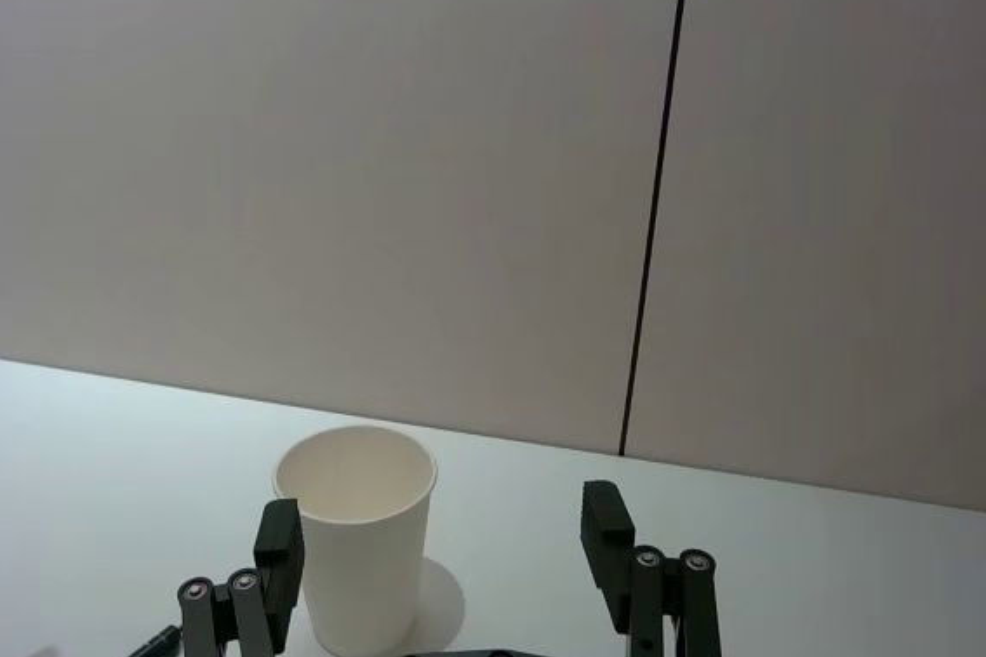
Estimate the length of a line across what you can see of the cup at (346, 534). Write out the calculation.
Actual span ≈ 12.8 cm
Edges: (330, 652), (362, 425)
Apparent span = sqrt((362 - 330)^2 + (652 - 425)^2) = 229 px
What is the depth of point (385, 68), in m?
0.50
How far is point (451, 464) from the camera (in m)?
0.57
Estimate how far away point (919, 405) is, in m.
0.49
